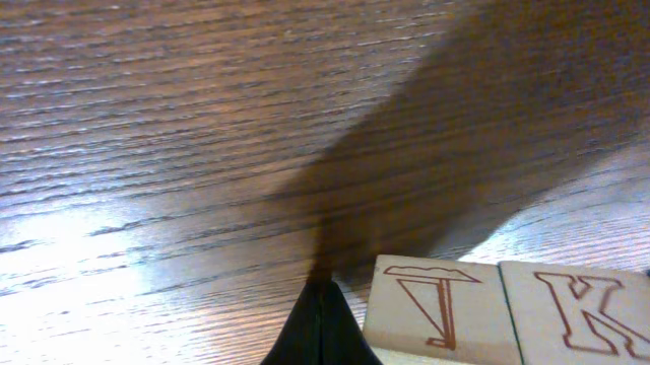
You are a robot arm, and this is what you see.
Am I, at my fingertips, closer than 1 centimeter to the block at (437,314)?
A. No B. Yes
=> A
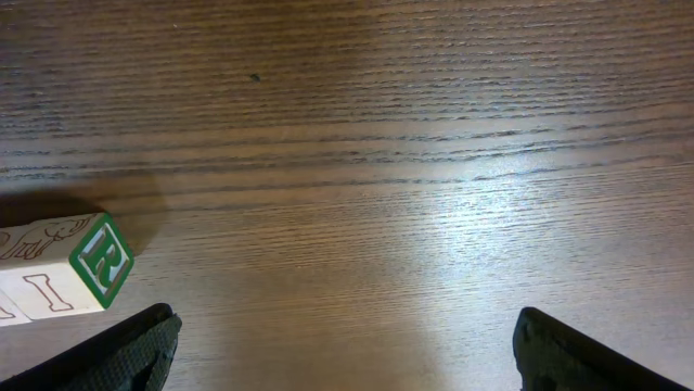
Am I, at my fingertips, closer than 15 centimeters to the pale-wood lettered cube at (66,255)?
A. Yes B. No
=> A
